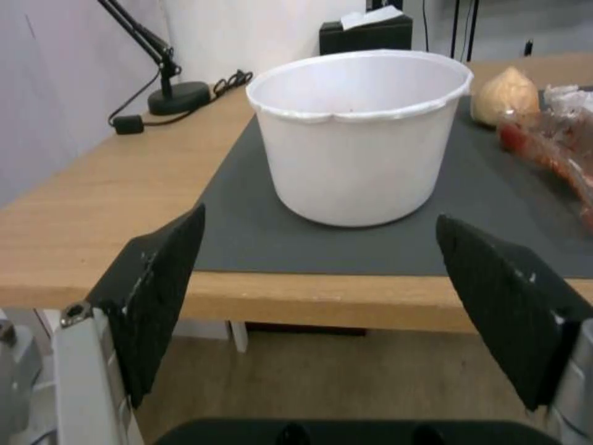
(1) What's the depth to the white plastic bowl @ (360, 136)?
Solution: 23.2cm
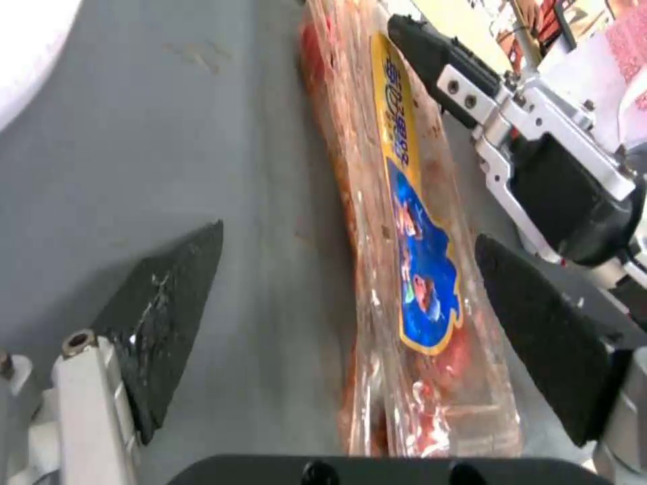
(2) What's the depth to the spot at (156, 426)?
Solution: 8.0cm
